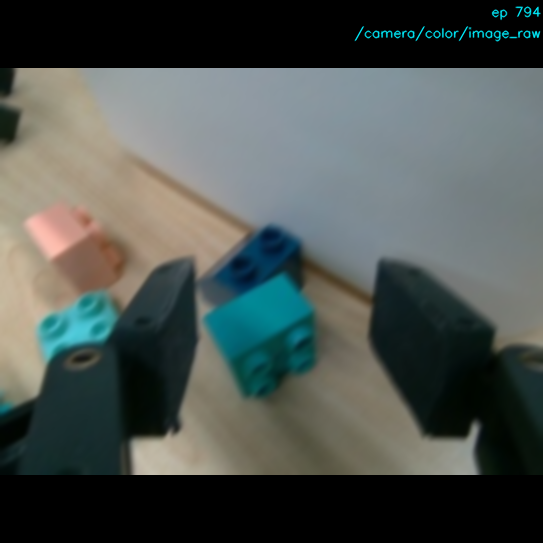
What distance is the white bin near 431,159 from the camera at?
The z-distance from the camera to the white bin near 431,159 is 9.0cm.
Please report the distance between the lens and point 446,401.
Looking through the camera, point 446,401 is about 7.7cm away.
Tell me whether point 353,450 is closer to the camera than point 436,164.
no
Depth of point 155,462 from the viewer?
The distance between the camera and point 155,462 comes out to 13.1cm.
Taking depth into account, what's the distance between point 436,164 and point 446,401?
Taking depth into account, point 436,164 and point 446,401 are 5.1cm apart.
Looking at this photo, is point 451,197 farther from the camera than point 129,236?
no
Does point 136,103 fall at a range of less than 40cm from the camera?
yes
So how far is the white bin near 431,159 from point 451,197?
The real-world distance between the white bin near 431,159 and point 451,197 is approximately 1.1cm.
